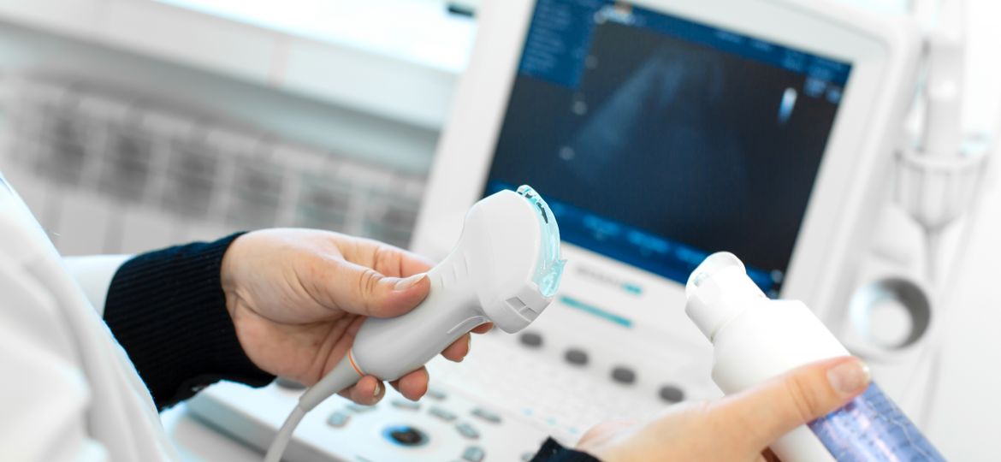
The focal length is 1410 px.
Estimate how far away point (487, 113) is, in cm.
91.9
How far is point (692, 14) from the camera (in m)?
0.87
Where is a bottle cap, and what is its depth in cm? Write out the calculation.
Position in the image: (719, 292)
Edges: (698, 326), (739, 259)
Size in pixels = √((739 - 698)² + (326 - 259)²) = 79 px
Physical size ≈ 3.2 cm
Distance from the camera = focal length × physical size / size in pixels = 1410 × 3.2 / 79 = 57.1 cm
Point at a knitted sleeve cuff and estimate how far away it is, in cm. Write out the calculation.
Position in the image: (178, 321)
Edges: (148, 253), (206, 385)
Size in pixels = √((206 - 148)² + (385 - 253)²) = 144 px
Physical size ≈ 7.5 cm
Distance from the camera = focal length × physical size / size in pixels = 1410 × 7.5 / 144 = 73.4 cm
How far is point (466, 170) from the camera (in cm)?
92.5
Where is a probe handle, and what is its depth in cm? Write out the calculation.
Position in the image: (420, 324)
Edges: (361, 372), (471, 282)
Size in pixels = √((471 - 361)² + (372 - 282)²) = 142 px
Physical size ≈ 6.7 cm
Distance from the camera = focal length × physical size / size in pixels = 1410 × 6.7 / 142 = 66.5 cm
